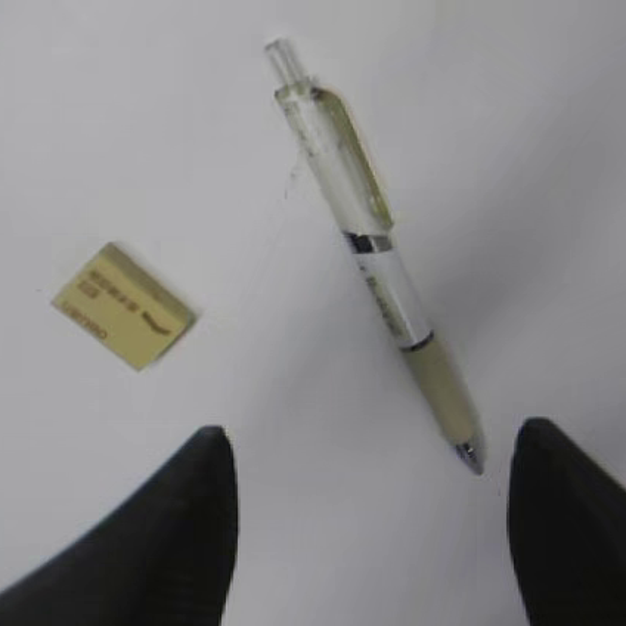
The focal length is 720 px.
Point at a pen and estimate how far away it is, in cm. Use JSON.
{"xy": [318, 117], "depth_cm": 19.3}
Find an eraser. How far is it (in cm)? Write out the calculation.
Pixel: (111, 298)
Endpoints: (81, 271), (168, 347)
Apparent size = √((168 − 81)² + (347 − 271)²) = 116 px
Actual size ≈ 3.1 cm
Distance from the camera = focal length × actual size ÷ apparent size = 720 × 3.1 ÷ 116 = 19.2 cm
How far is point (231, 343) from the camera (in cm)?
22.3
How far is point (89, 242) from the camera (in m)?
0.208
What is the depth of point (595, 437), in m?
0.248
